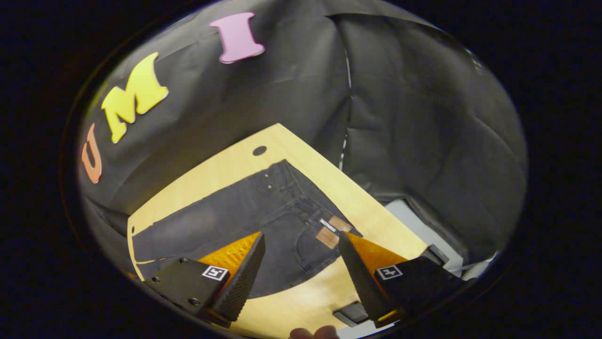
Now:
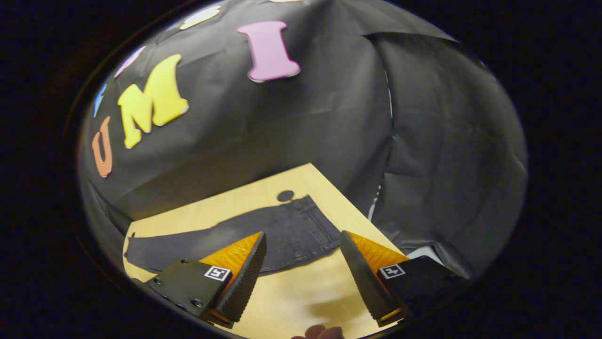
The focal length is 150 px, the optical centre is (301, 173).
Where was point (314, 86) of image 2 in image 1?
[276, 61]
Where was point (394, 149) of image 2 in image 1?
[354, 108]
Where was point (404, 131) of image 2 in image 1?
[361, 92]
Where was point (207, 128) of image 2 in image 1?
[189, 106]
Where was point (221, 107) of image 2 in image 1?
[199, 87]
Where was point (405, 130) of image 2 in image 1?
[362, 92]
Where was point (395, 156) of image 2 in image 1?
[355, 114]
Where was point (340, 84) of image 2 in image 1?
[299, 57]
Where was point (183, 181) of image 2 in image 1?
[172, 156]
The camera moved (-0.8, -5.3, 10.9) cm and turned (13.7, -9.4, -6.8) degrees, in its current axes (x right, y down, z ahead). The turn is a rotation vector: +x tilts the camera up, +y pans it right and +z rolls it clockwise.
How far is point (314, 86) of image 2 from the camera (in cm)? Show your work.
Match in image 1: (276, 61)
Lens distortion: too large to triangulate
Estimated depth ≈ 42.7 cm
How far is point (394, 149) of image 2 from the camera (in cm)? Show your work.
Match in image 1: (354, 108)
Lens distortion: too large to triangulate
Estimated depth ≈ 62.6 cm
